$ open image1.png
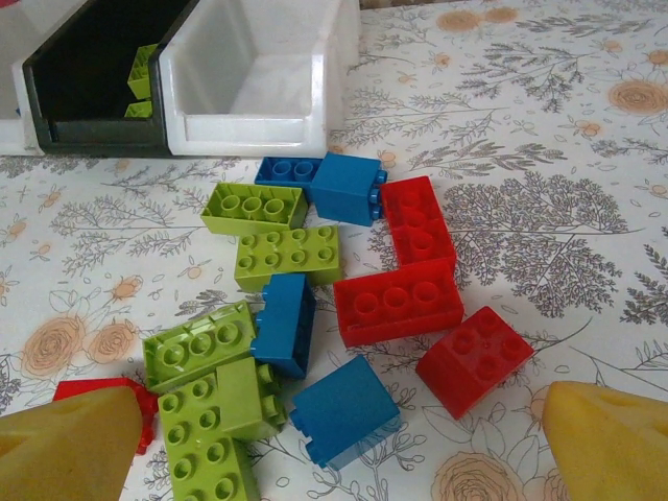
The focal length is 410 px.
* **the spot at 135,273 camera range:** 0.28 meters
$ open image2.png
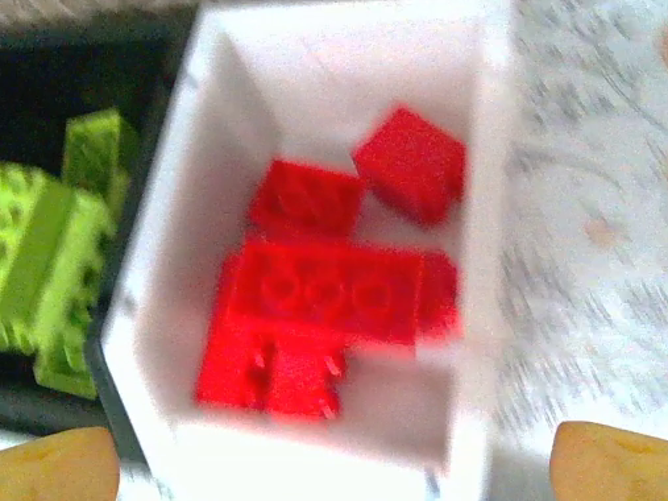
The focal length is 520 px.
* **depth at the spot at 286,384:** 0.19 meters
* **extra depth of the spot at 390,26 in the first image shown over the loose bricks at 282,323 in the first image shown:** 0.21 meters
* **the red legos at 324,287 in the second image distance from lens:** 0.17 meters
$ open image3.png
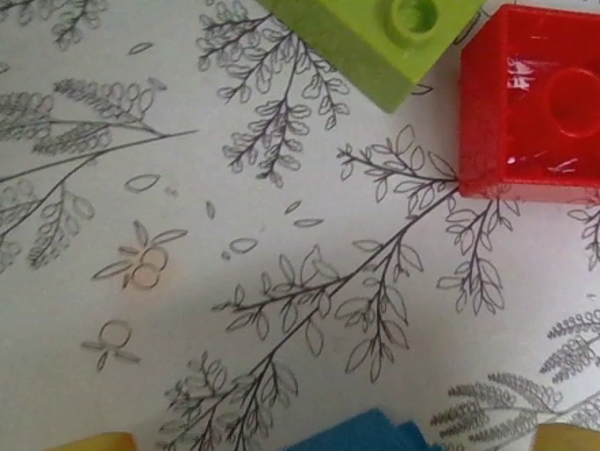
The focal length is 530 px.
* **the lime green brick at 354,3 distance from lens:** 0.10 meters
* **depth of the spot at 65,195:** 0.11 meters
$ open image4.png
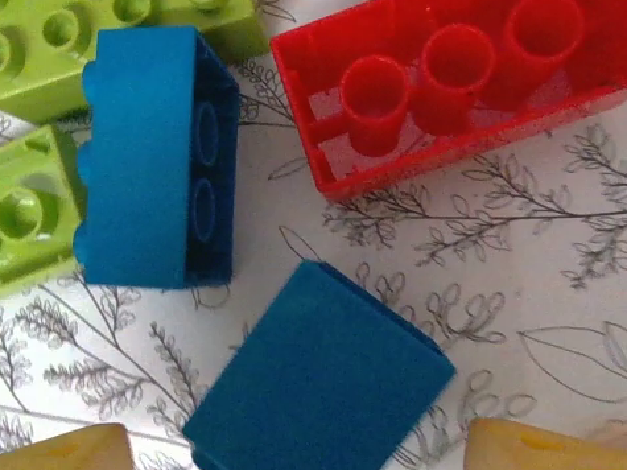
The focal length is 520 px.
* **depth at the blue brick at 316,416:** 0.09 meters
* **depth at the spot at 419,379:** 0.08 meters
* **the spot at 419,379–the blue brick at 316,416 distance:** 0.02 meters
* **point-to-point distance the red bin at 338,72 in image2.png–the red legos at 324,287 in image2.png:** 0.10 meters
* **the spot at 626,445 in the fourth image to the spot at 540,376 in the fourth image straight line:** 0.02 meters
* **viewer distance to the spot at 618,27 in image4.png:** 0.09 meters
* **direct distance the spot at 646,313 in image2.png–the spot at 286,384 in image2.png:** 0.14 meters
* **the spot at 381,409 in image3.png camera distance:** 0.11 meters
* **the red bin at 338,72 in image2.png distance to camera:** 0.22 meters
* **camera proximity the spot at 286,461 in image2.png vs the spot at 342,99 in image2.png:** the spot at 286,461 in image2.png
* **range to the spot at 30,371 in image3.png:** 0.10 meters
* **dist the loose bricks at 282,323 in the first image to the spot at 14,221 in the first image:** 0.27 meters
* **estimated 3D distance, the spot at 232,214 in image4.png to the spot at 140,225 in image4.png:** 0.03 meters
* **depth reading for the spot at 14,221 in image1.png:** 0.33 meters
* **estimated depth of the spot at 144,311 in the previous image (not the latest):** 0.11 meters
